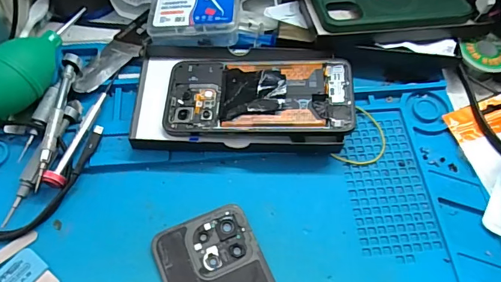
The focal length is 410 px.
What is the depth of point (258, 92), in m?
0.352
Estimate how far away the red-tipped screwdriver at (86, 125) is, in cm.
35.3
